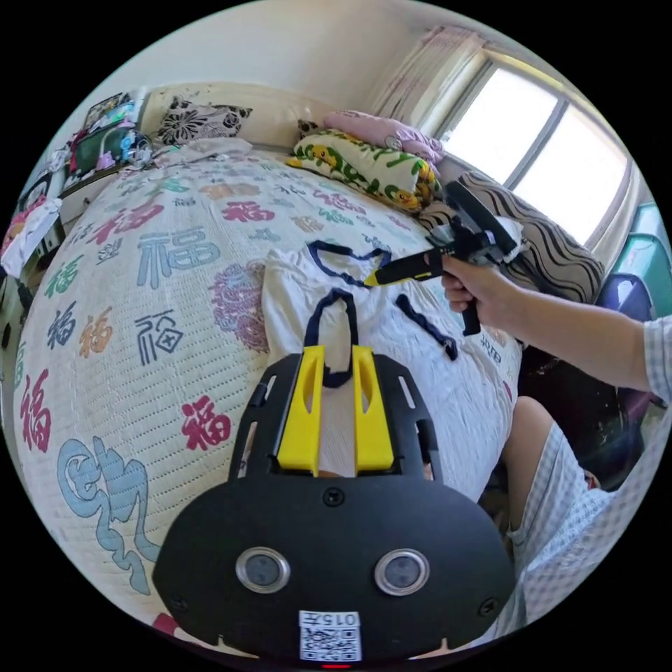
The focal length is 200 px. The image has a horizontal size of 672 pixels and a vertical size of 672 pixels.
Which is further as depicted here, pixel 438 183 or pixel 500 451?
pixel 438 183

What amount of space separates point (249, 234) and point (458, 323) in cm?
44.0

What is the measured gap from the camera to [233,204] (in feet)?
1.09

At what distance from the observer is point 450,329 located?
13.21 inches

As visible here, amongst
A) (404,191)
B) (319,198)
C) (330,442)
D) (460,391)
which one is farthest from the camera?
(404,191)

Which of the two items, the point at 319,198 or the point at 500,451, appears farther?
the point at 319,198

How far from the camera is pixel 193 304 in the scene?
180 millimetres

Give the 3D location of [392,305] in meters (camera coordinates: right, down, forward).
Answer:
(0.086, -0.060, 0.307)

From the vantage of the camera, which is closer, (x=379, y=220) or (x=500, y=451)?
(x=500, y=451)

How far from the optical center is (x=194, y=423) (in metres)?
0.13

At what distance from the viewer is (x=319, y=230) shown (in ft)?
1.22

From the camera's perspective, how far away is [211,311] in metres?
0.18

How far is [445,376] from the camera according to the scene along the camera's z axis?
261 mm

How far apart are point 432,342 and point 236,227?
15.37 inches

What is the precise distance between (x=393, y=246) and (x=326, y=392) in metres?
0.44

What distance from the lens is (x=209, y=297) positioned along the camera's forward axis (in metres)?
0.19

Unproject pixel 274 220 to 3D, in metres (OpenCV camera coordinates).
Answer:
(-0.130, -0.249, 0.341)

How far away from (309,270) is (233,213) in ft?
0.76

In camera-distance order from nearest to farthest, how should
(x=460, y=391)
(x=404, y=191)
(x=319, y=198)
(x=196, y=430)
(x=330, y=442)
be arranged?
(x=196, y=430) → (x=330, y=442) → (x=460, y=391) → (x=319, y=198) → (x=404, y=191)

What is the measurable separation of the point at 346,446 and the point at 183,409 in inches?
5.78

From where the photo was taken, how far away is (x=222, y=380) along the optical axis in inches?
6.11

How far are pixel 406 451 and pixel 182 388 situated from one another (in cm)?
17.6

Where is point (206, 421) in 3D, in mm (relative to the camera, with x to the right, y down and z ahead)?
(-109, 64, 132)
